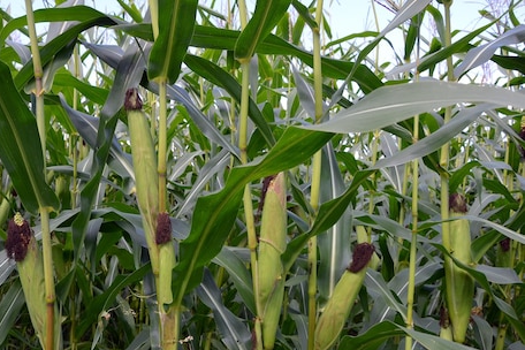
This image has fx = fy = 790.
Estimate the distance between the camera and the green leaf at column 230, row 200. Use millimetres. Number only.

1160

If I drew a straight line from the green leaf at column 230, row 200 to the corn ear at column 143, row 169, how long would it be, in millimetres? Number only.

155

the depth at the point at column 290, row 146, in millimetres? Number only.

1057

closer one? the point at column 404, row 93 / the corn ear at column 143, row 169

point at column 404, row 93

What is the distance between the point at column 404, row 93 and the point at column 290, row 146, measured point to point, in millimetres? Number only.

160

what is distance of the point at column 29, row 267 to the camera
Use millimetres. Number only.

1234

